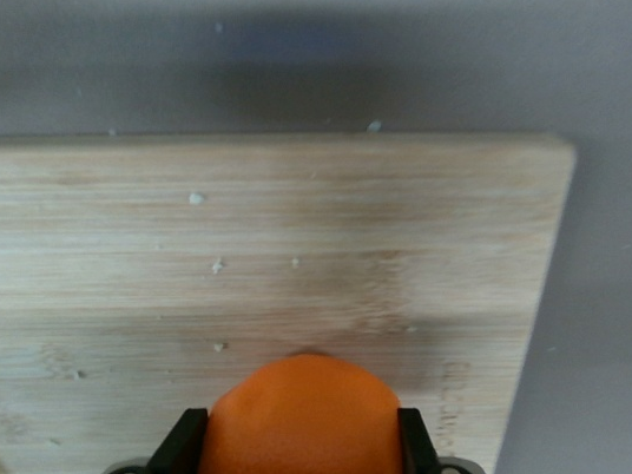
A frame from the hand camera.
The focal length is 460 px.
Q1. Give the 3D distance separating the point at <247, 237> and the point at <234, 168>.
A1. I'd say 2.3 centimetres.

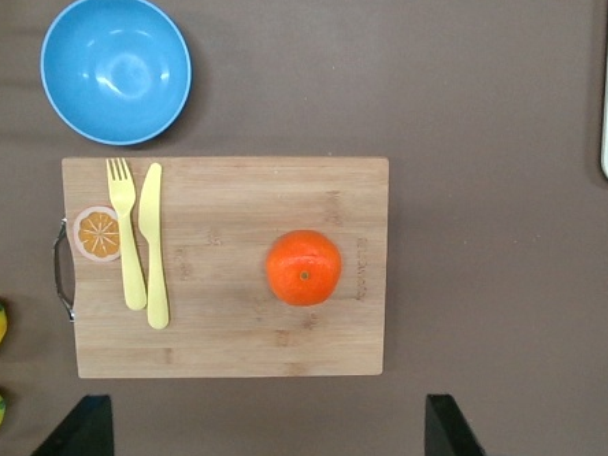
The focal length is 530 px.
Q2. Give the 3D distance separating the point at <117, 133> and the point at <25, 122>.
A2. I'd say 10.9 centimetres.

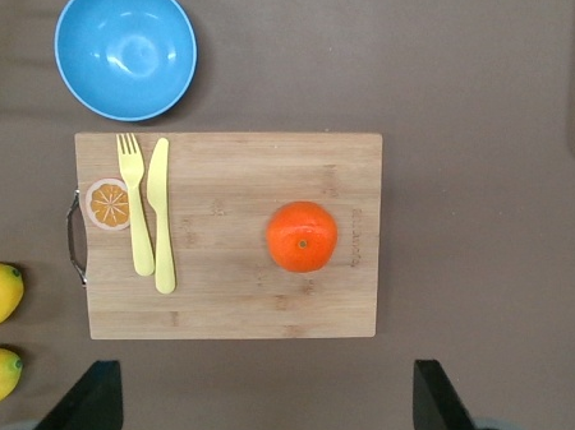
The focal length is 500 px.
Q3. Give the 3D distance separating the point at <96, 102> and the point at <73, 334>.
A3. I'd say 27.8 centimetres.

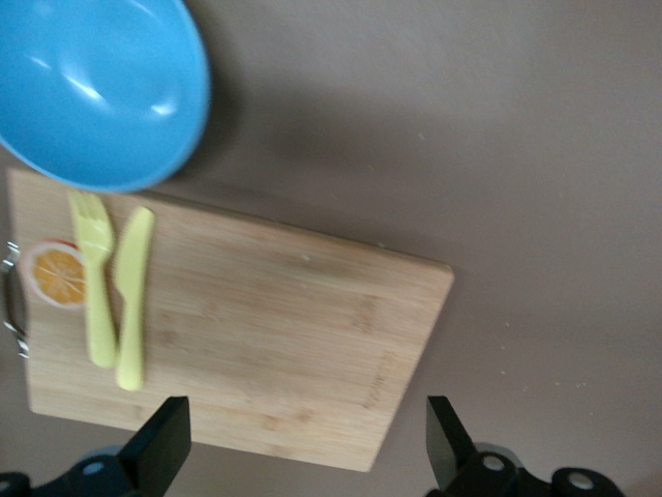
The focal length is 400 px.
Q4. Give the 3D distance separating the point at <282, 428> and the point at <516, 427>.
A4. I'd say 23.1 centimetres.

